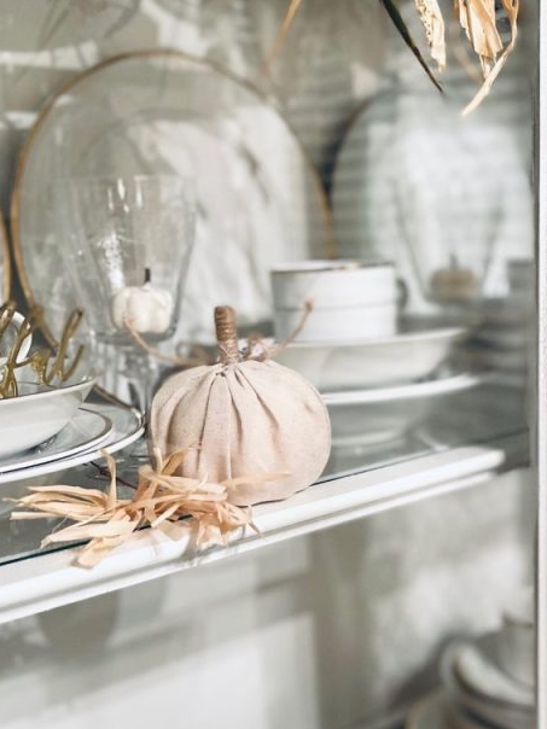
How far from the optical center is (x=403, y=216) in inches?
41.0

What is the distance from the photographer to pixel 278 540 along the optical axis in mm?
638

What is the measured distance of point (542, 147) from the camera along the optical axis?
0.69 m

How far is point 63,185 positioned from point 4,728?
50cm

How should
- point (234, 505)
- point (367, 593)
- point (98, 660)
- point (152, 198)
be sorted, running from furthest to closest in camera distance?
point (367, 593)
point (98, 660)
point (152, 198)
point (234, 505)

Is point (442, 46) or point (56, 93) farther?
point (56, 93)

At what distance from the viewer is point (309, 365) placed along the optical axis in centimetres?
78

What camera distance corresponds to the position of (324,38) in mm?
1038

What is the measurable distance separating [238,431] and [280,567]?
1.61ft

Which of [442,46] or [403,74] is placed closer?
[442,46]

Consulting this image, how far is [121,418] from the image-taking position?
26.9 inches

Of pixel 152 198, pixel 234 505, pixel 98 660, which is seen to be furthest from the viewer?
pixel 98 660

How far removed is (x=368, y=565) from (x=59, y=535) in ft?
2.10

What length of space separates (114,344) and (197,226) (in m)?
0.21

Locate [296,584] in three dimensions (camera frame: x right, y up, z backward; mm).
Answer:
(26, -254, -1077)

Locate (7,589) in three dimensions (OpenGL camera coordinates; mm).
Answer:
(-146, -124, -524)

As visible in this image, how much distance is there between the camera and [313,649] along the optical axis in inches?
43.4

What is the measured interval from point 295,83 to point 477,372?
39 centimetres

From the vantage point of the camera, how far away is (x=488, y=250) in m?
1.02

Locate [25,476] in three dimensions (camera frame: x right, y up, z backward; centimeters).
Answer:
(-14, -7, -56)

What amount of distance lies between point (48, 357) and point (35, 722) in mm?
421

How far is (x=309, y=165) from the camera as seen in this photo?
39.9 inches

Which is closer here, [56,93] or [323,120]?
[56,93]
